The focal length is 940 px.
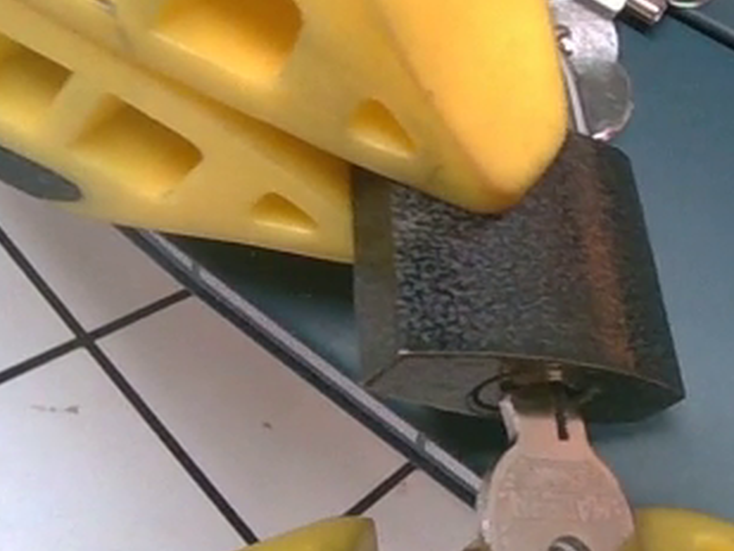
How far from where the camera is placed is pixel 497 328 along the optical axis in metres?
0.078

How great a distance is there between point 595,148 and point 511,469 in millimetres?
34

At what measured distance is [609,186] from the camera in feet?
0.301

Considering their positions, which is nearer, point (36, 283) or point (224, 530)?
point (224, 530)

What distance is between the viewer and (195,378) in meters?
0.328

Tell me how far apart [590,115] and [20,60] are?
0.065 meters

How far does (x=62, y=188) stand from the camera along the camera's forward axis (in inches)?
3.79

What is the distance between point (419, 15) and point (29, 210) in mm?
302

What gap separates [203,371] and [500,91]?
10.46 inches

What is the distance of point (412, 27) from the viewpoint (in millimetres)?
69

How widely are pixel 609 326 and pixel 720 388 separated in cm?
2.6

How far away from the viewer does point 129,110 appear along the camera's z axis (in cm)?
9.1

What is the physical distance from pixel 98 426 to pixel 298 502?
0.067m

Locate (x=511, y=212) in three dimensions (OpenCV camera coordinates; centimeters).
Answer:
(1.3, -0.6, 8.4)

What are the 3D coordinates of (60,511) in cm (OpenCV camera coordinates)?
(-8.6, 6.6, 28.2)

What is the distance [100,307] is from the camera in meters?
0.332

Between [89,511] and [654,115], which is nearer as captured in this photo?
[654,115]

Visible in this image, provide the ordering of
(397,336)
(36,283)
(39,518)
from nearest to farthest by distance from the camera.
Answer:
(397,336)
(39,518)
(36,283)

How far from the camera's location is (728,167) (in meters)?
0.116

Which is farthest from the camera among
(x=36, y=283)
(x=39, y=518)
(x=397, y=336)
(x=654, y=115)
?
(x=36, y=283)

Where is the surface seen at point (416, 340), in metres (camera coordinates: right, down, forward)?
(0.004, 0.005, 0.076)

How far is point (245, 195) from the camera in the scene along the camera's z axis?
3.50 inches

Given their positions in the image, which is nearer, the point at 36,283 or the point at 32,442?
the point at 32,442
